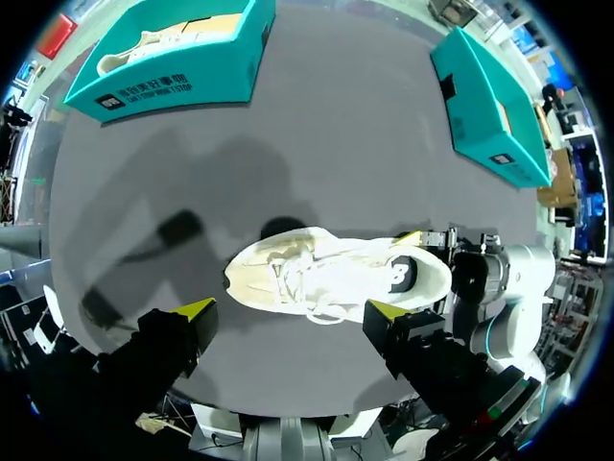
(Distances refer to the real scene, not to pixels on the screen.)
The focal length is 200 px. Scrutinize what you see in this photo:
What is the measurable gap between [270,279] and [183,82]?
294 mm

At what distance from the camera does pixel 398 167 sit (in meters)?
0.295

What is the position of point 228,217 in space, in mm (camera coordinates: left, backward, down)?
(102, -280, -18)

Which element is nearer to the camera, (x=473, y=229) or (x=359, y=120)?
(x=359, y=120)

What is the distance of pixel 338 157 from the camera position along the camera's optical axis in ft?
0.942

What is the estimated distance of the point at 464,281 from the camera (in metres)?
0.202

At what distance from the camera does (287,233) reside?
274 millimetres

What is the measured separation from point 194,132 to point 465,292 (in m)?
0.471

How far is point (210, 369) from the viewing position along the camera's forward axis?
288 mm

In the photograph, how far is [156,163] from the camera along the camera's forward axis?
26.4 cm

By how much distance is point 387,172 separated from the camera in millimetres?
294

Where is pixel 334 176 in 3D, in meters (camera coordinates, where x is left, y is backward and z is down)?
(-0.050, -0.289, -0.078)

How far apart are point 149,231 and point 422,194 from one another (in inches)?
18.36

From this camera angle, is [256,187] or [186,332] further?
[256,187]

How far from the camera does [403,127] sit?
0.292 metres

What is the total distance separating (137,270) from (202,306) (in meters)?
0.301

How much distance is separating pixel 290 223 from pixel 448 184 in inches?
12.10

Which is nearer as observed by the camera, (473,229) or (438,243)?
(438,243)

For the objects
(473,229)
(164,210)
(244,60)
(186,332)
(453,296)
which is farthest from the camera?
(473,229)

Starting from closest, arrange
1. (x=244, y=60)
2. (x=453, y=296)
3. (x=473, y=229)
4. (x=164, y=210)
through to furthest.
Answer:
(x=244, y=60), (x=453, y=296), (x=164, y=210), (x=473, y=229)

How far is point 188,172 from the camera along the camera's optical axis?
27.0 centimetres

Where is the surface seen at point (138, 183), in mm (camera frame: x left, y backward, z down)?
(278, -262, -79)

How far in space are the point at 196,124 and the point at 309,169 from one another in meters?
0.200
